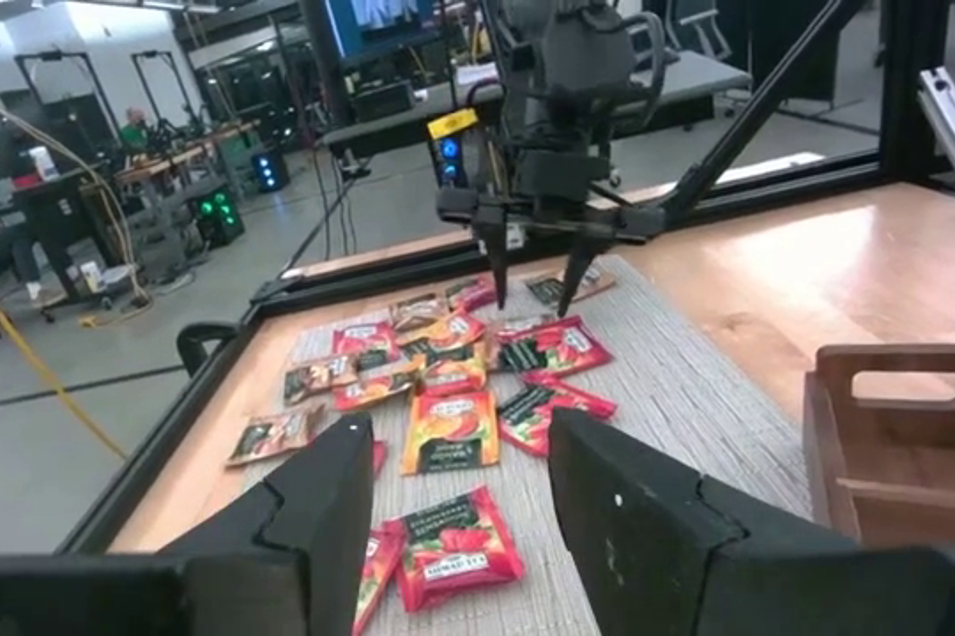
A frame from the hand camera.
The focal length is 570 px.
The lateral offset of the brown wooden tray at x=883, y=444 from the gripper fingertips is 23cm to the right.
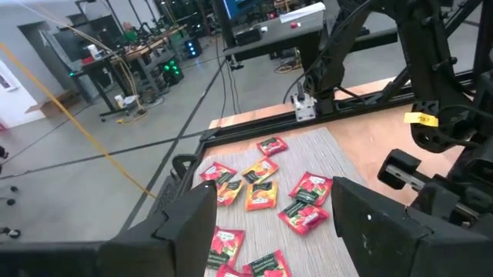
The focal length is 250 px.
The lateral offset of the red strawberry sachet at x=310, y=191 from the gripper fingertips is 11cm to the right.
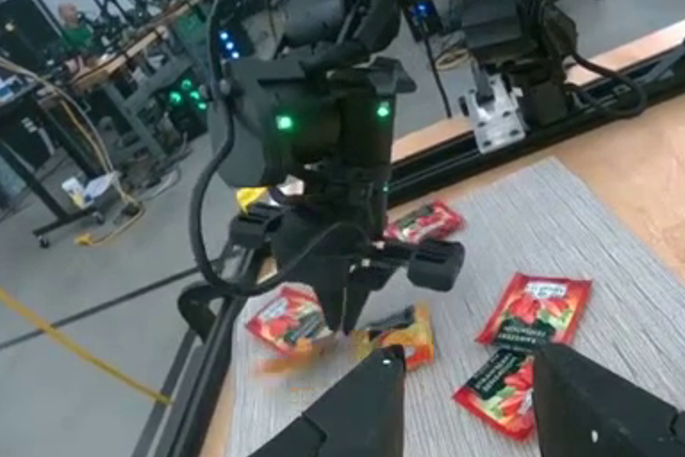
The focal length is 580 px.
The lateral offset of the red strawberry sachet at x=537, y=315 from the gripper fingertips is 8cm to the right.
